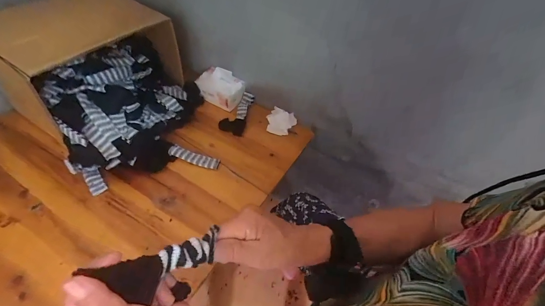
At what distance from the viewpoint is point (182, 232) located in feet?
1.941

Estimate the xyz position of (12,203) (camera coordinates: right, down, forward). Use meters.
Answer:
(-0.567, 0.110, 0.595)

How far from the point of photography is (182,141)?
0.744 metres

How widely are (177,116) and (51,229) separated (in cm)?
39.1

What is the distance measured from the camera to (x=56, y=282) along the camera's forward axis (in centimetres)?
50.3

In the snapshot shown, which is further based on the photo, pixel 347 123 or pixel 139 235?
pixel 347 123

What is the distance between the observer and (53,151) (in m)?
0.686

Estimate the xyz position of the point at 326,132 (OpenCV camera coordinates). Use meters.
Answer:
(0.155, -0.059, 0.788)

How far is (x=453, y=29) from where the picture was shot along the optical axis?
51.2cm

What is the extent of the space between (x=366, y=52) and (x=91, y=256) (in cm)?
66.9

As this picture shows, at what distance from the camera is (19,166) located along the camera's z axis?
2.149 feet

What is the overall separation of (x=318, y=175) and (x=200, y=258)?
0.671 meters

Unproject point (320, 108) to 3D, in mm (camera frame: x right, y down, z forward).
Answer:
(126, -118, 716)

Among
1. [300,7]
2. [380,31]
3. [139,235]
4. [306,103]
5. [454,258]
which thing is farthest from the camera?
[306,103]

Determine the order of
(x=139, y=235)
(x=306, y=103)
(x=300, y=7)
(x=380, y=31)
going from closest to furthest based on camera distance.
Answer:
(x=300, y=7), (x=380, y=31), (x=139, y=235), (x=306, y=103)

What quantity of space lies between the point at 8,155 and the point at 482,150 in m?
1.220

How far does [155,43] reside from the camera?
74.5cm

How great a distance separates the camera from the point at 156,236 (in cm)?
57.9

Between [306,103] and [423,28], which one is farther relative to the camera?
[306,103]

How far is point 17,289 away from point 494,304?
69.8cm

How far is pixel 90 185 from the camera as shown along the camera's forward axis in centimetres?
63.9

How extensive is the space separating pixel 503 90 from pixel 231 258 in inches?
28.96

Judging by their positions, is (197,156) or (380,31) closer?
(380,31)
